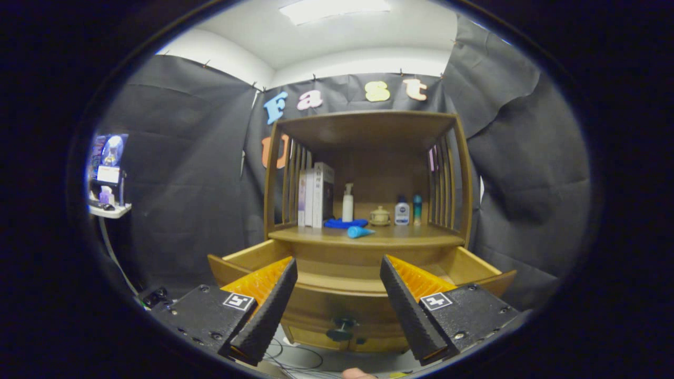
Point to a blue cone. <359, 231>
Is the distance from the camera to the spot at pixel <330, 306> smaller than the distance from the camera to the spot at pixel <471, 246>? yes
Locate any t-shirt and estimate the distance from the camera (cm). no t-shirt in view
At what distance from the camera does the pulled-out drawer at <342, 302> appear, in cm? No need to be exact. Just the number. 17
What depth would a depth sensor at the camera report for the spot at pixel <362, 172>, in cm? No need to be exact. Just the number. 74
